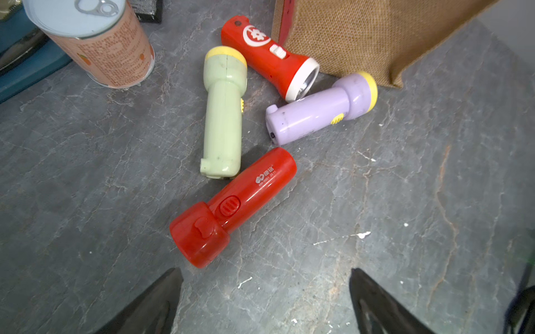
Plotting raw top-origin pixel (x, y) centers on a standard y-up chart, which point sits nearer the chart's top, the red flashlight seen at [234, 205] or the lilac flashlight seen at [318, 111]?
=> the red flashlight
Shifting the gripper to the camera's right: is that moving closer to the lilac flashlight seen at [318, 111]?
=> yes
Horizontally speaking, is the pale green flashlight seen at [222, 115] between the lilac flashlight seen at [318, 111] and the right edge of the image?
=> no
